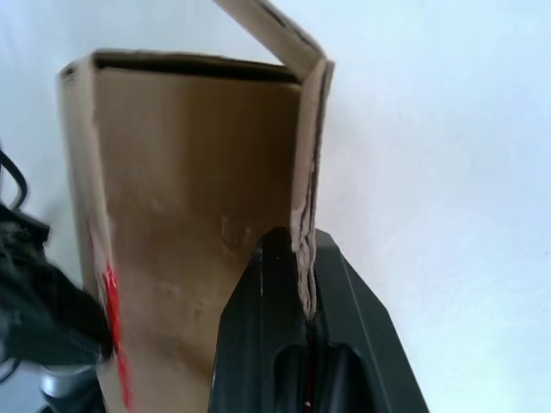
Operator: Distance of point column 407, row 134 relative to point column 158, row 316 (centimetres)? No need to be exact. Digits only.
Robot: 13
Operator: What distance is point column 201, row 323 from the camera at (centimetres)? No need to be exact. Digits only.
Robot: 11
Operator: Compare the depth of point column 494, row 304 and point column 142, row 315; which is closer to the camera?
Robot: point column 142, row 315
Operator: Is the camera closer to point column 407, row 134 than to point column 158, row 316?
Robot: No.
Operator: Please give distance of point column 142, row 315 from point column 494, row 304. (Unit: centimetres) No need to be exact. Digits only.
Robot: 16
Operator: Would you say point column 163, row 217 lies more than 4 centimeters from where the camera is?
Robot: Yes.
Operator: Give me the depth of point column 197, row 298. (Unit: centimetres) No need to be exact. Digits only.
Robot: 11
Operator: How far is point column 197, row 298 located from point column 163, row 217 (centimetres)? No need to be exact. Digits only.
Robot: 3
